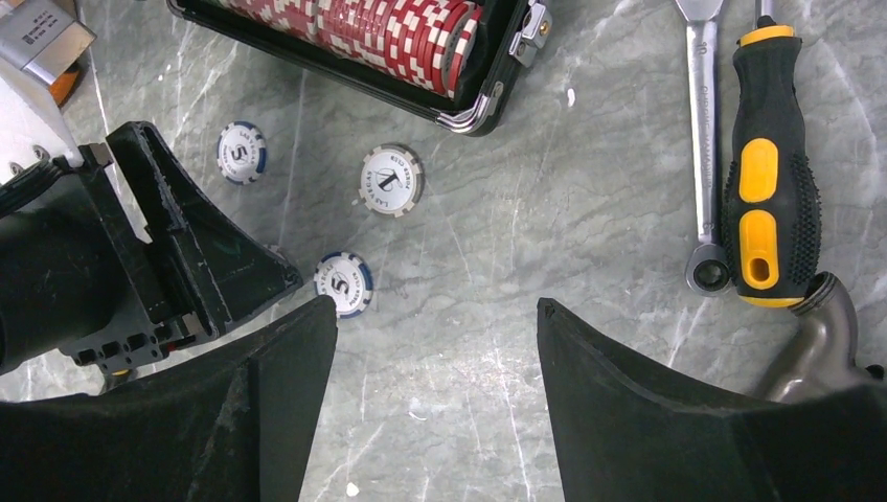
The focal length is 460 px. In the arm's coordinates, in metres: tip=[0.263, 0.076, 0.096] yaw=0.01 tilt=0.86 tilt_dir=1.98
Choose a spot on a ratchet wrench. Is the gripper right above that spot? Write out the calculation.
Ratchet wrench: pixel (706, 266)
Going straight down, the gripper lands at: (513, 269)
Error right in the image: about 0.086 m
Error up in the image: about 0.007 m
Image right, in the arm's axes = (cos(yaw), sin(yaw)) = (cos(0.01), sin(0.01)) = (1.000, 0.010)
Image up, in the arm's axes = (-sin(yaw), cos(yaw)) = (-0.010, 1.000)
Move = error right * image right + error up * image up = 0.086 * (1.000, 0.010) + 0.007 * (-0.010, 1.000) = (0.086, 0.008) m
Goal = tip + move = (0.263, 0.076) + (0.086, 0.008) = (0.349, 0.084) m
Length of the move = sqrt(0.086^2 + 0.008^2) = 0.086 m
Lined up (within 0.02 m)? 0.086 >= 0.02, so no
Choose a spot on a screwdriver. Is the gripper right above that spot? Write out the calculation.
Screwdriver: pixel (771, 227)
Going straight down, the gripper lands at: (513, 269)
Error right in the image: about 0.103 m
Error up in the image: about 0.025 m
Image right, in the arm's axes = (cos(yaw), sin(yaw)) = (cos(0.01), sin(0.01)) = (1.000, 0.010)
Image up, in the arm's axes = (-sin(yaw), cos(yaw)) = (-0.010, 1.000)
Move = error right * image right + error up * image up = 0.103 * (1.000, 0.010) + 0.025 * (-0.010, 1.000) = (0.103, 0.026) m
Goal = tip + move = (0.263, 0.076) + (0.103, 0.026) = (0.366, 0.102) m
Length of the move = sqrt(0.103^2 + 0.026^2) = 0.106 m
Lined up (within 0.02 m)? 0.106 >= 0.02, so no
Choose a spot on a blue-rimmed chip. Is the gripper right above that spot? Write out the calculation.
Blue-rimmed chip: pixel (242, 151)
Going straight down, the gripper lands at: (513, 269)
Error right in the image: about -0.176 m
Error up in the image: about 0.067 m
Image right, in the arm's axes = (cos(yaw), sin(yaw)) = (cos(0.01), sin(0.01)) = (1.000, 0.010)
Image up, in the arm's axes = (-sin(yaw), cos(yaw)) = (-0.010, 1.000)
Move = error right * image right + error up * image up = -0.176 * (1.000, 0.010) + 0.067 * (-0.010, 1.000) = (-0.177, 0.065) m
Goal = tip + move = (0.263, 0.076) + (-0.177, 0.065) = (0.086, 0.141) m
Length of the move = sqrt((-0.177)^2 + 0.065^2) = 0.189 m
Lined up (within 0.02 m)? 0.189 >= 0.02, so no
